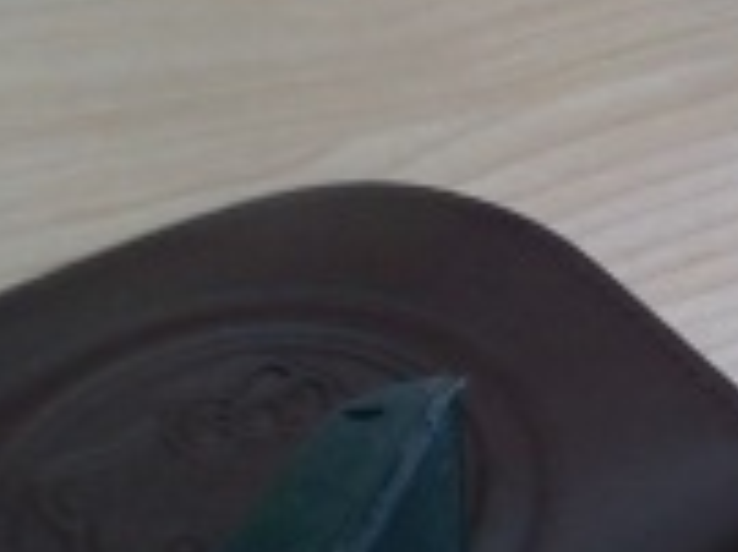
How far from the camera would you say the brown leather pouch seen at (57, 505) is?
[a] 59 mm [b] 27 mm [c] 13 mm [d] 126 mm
[d] 126 mm
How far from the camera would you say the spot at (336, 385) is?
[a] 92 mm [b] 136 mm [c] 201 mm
[b] 136 mm
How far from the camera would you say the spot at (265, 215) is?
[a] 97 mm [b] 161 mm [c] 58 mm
[b] 161 mm
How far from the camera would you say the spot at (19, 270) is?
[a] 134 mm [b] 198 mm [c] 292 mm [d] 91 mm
[b] 198 mm
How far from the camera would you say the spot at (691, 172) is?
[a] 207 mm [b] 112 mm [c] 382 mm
[a] 207 mm
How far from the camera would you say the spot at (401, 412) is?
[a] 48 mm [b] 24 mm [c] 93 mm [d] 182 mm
[c] 93 mm
